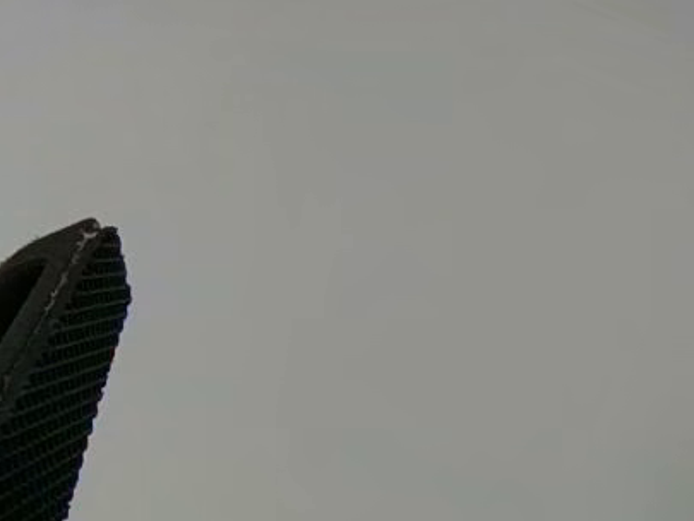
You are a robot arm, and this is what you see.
| camera distance difference the spot at pixel (432,5) vs the spot at pixel (143,467) | 6.1 inches |
| the spot at pixel (502,396) camera range | 10.8 inches |
| the spot at pixel (377,9) depth (from camera) | 16.8 inches |
| straight-line distance the spot at pixel (506,232) to the spot at pixel (502,396) | 2.5 inches |
| the spot at pixel (333,398) depth | 11.0 inches |
| the spot at pixel (506,232) camera distance | 12.6 inches |
